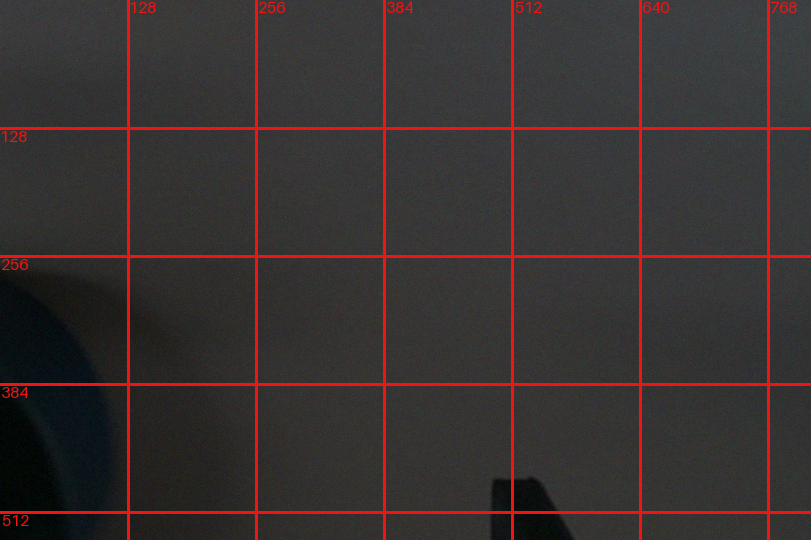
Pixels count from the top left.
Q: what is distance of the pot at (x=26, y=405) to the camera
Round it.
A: 32 centimeters
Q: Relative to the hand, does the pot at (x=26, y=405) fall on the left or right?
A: left
